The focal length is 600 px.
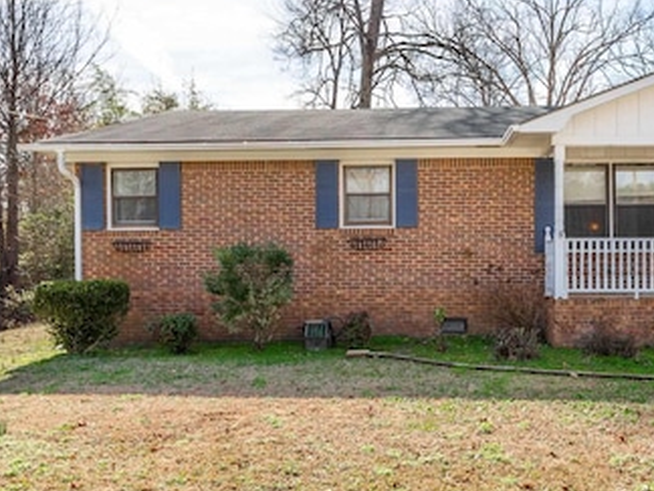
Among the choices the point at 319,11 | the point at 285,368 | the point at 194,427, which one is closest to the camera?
the point at 194,427

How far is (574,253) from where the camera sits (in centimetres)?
863

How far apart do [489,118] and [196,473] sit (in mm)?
9168

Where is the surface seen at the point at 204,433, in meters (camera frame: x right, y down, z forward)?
(-0.96, 1.54, 5.06)

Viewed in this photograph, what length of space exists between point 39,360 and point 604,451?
8.03m

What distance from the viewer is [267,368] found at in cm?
793

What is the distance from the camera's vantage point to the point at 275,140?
10230 mm

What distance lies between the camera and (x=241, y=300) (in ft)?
30.3

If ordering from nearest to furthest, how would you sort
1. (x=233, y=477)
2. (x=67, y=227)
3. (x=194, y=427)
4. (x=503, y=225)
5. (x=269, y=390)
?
(x=233, y=477), (x=194, y=427), (x=269, y=390), (x=503, y=225), (x=67, y=227)

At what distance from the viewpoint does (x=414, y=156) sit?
10018 mm

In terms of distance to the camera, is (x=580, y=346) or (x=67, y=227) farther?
(x=67, y=227)

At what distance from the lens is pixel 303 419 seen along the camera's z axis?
536cm

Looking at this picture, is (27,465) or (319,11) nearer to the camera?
(27,465)

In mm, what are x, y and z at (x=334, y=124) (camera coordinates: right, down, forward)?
(208, -2277, 11619)

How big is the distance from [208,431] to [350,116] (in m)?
8.68

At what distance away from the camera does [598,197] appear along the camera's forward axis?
31.9 feet

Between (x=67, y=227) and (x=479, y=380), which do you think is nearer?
(x=479, y=380)

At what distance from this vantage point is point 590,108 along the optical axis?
8.57 metres

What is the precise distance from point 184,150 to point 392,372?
5.45 meters

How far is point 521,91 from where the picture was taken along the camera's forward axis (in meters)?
23.8

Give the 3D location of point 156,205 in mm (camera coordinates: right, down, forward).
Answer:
(-2820, -664, 11010)

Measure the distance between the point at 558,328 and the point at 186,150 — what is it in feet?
21.9

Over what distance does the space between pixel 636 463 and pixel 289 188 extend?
7.63 meters
